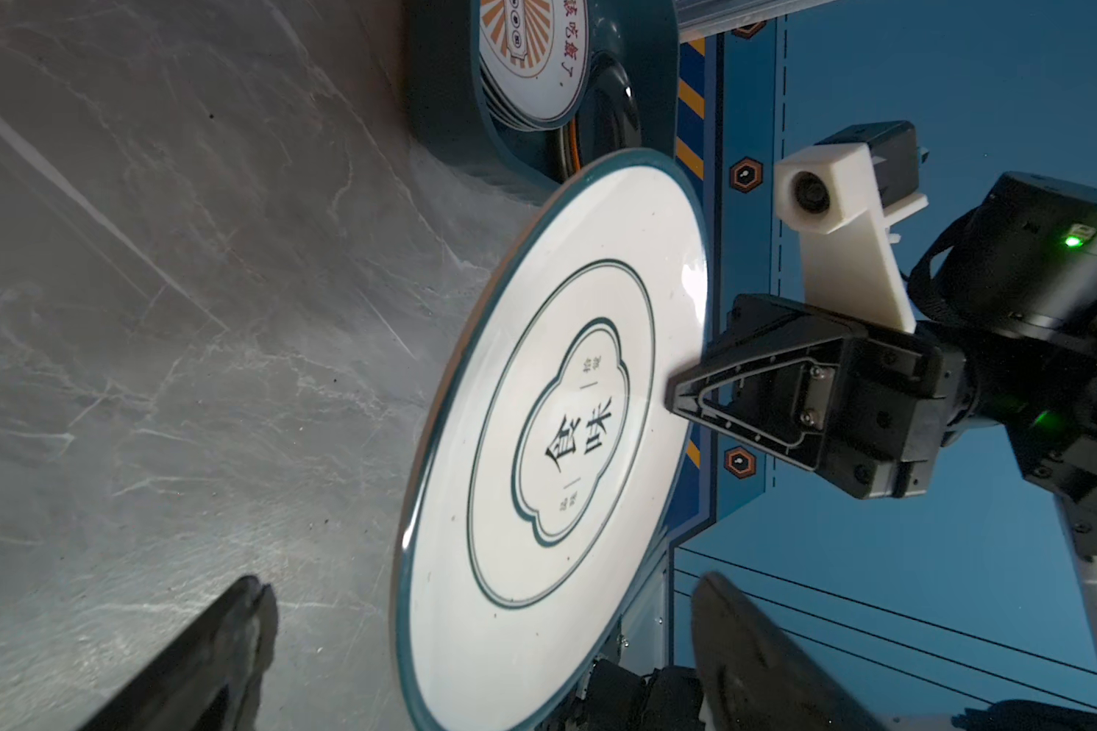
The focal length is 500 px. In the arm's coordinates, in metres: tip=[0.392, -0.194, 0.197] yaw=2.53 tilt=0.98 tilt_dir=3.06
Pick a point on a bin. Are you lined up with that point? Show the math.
Bin: pixel (443, 41)
Going straight down, the gripper lands at: (413, 578)
Offset right in the picture ~ 0.138 m
Offset up in the picture ~ 0.191 m
Picture right, in the arm's axes = (cos(yaw), sin(yaw)) = (cos(2.53), sin(2.53)) = (-0.819, 0.574)
Picture up, in the arm's axes = (-sin(yaw), cos(yaw)) = (-0.574, -0.819)
Move = offset right * picture right + offset up * picture up = 0.138 * (-0.819, 0.574) + 0.191 * (-0.574, -0.819) = (-0.223, -0.077) m
Target = tip + move = (0.392, -0.194) + (-0.223, -0.077) = (0.169, -0.271) m
Length of the move = sqrt((-0.223)**2 + (-0.077)**2) = 0.236 m
Lined up (within 0.02 m)? 0.236 >= 0.02, so no
